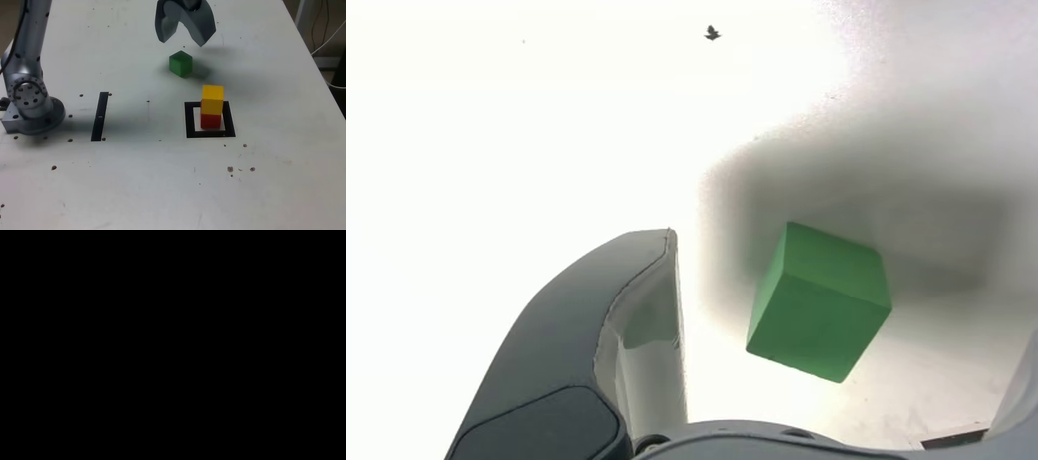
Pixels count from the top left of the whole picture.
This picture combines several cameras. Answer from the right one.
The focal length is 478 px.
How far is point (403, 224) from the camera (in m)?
0.246
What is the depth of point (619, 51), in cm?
17.4
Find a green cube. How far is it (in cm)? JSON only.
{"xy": [819, 301], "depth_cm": 16.7}
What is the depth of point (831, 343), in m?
0.175
